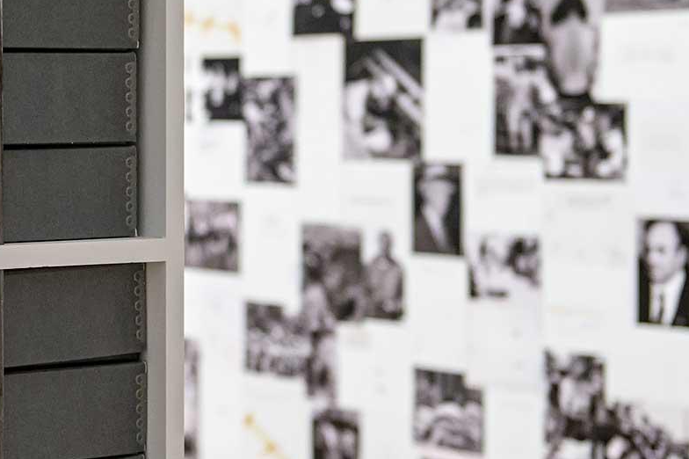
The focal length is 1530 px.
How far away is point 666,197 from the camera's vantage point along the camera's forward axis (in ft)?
8.36

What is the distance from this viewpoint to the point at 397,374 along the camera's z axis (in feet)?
9.60

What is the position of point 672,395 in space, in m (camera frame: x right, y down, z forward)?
(0.52, 0.26, 2.55)

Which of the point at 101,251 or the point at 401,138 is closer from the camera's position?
the point at 101,251

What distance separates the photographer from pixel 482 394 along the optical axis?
280 cm

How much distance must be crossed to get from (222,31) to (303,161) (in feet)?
1.17

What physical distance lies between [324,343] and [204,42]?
70 centimetres

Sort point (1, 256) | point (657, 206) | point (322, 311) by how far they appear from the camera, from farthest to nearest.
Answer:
1. point (322, 311)
2. point (657, 206)
3. point (1, 256)

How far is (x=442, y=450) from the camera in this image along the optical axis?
286 cm

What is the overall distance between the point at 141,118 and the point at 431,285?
1486 millimetres

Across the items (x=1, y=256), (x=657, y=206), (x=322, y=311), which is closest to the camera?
(x=1, y=256)

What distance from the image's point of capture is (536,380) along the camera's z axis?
2.73 m

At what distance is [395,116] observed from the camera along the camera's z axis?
2.90m

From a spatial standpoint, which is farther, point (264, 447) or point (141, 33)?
point (264, 447)

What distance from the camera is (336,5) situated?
2983mm

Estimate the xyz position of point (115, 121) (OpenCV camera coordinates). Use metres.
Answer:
(-0.21, -0.10, 1.41)

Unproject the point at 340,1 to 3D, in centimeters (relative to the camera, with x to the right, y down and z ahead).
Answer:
(-1, -44, 297)

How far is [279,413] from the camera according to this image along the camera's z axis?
10.3ft

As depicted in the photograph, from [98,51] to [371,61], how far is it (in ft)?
5.15

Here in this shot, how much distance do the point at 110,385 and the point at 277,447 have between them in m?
1.75

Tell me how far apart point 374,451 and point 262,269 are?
44 cm

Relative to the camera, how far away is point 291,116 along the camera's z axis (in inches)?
121

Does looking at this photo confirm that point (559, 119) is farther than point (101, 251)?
Yes
